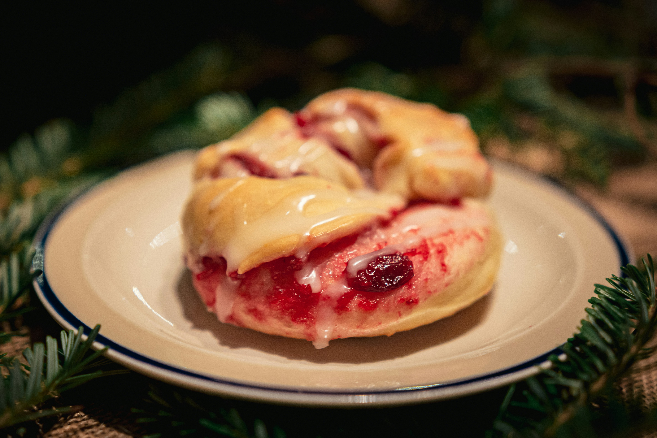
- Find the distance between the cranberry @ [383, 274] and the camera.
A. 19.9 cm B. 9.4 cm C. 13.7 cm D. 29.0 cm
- A
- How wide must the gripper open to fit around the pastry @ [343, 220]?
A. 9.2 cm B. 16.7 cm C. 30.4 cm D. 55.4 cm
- A
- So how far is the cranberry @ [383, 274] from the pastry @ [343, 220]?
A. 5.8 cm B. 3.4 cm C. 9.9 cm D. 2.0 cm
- D
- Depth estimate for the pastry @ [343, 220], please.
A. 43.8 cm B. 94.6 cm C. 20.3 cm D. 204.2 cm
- C
